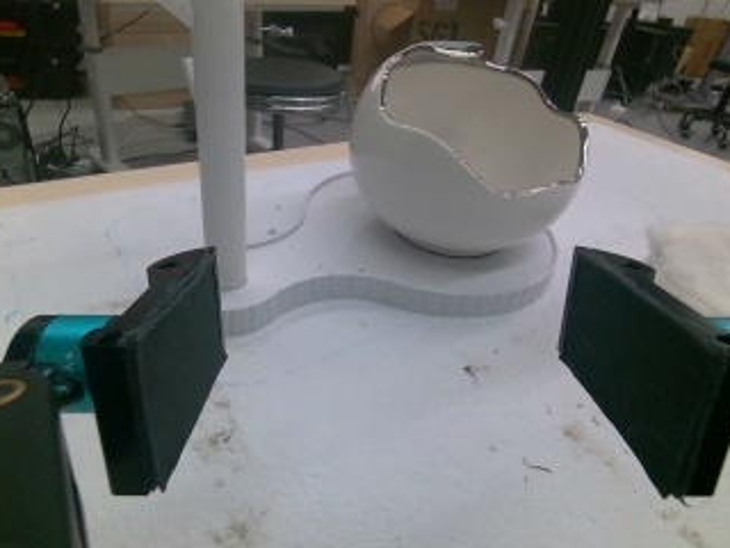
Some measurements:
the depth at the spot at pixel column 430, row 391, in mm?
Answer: About 228 millimetres
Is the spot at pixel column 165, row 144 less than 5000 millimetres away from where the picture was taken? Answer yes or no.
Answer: Yes
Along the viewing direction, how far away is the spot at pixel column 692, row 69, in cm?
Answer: About 350.7 centimetres
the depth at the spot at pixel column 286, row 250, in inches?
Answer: About 11.3 inches
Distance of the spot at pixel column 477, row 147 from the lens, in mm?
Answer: About 342 millimetres
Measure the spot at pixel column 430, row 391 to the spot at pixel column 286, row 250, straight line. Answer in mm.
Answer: About 117 millimetres
